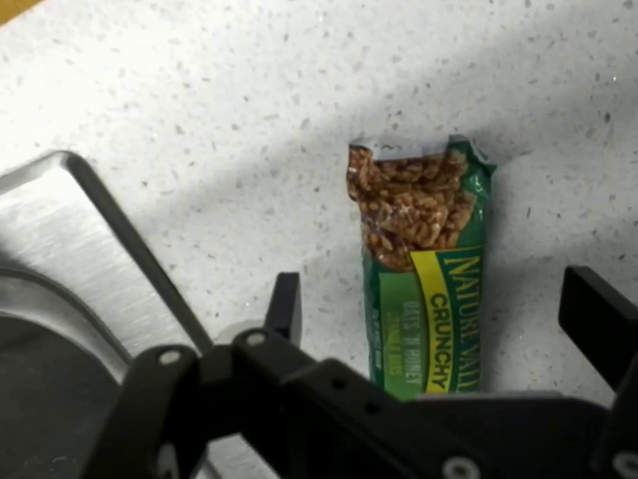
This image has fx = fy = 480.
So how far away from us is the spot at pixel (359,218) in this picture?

178 mm

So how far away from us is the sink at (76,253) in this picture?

188 mm

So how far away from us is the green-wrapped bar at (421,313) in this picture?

160 mm

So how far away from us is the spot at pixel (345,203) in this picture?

176 mm

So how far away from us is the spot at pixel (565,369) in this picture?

190 mm

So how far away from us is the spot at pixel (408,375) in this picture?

168 mm

